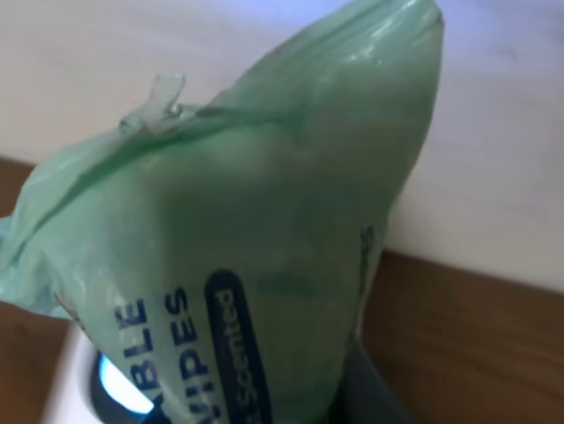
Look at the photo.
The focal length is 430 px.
The spot at (555, 84) and the spot at (228, 333): which one is nearer to the camera? Answer in a sentence. Answer: The nearer to the camera, of the spot at (555, 84) and the spot at (228, 333), is the spot at (228, 333).
What's the spatial distance between the spot at (475, 261) and the spot at (560, 398)? Answer in a sentence. Answer: The distance of the spot at (475, 261) from the spot at (560, 398) is about 7.7 cm.
which is deeper the spot at (475, 261) or the spot at (560, 398)
Answer in a sentence. Answer: Comparing the spot at (475, 261) with the spot at (560, 398), the object at greater depth is the spot at (475, 261).
